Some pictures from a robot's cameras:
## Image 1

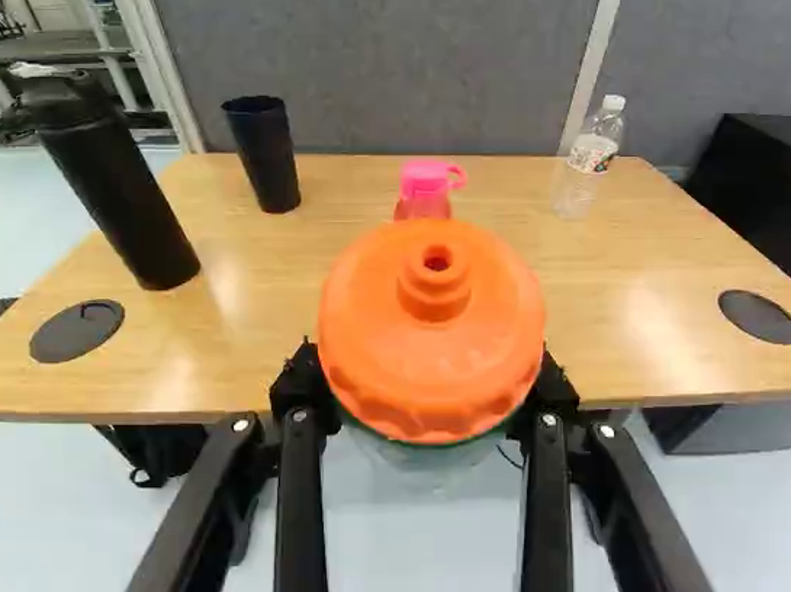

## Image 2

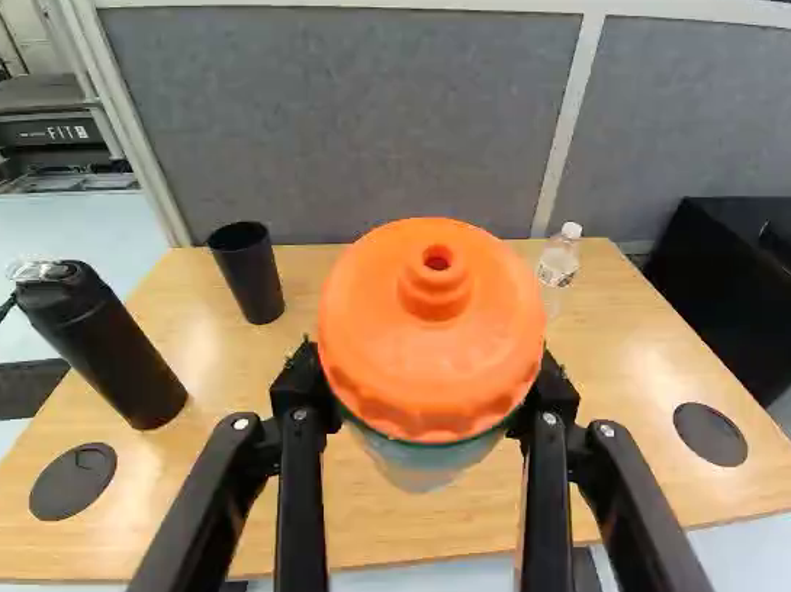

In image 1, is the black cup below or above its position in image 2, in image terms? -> above
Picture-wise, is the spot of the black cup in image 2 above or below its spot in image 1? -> below
